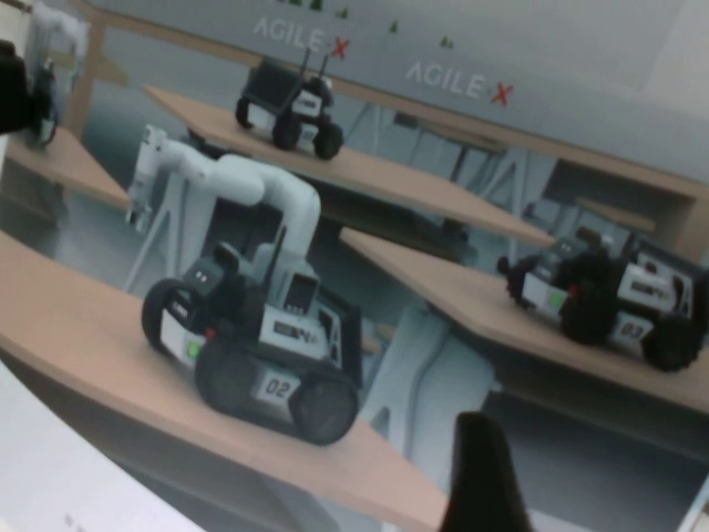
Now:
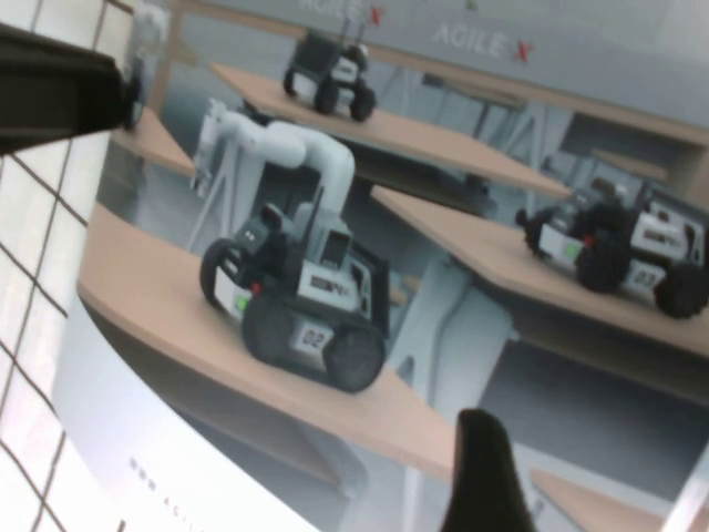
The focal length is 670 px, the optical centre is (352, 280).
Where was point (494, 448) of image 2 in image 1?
on the gripper
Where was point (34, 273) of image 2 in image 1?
out of view
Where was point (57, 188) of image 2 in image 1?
out of view
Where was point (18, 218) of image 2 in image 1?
out of view
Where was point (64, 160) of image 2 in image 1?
out of view
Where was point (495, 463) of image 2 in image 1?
on the gripper
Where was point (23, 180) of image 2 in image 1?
out of view
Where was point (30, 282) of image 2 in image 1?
out of view
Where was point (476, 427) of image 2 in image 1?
on the gripper
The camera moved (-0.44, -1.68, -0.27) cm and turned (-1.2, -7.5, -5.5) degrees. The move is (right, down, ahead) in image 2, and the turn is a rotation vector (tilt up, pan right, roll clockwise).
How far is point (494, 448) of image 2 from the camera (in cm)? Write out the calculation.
Same point in image 1: it moves with the camera, so can't triangulate
Depth by eye ≈ 10.0 cm
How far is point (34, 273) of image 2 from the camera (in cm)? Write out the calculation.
Same point in image 1: out of view, so can't triangulate
Depth by eye ≈ 28.4 cm
